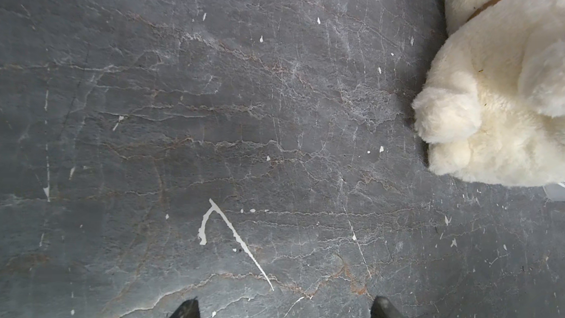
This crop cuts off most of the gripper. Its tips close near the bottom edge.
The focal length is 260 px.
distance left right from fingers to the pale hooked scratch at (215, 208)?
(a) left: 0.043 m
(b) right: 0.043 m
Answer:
a
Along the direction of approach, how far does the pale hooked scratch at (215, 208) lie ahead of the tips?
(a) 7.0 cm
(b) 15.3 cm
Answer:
a
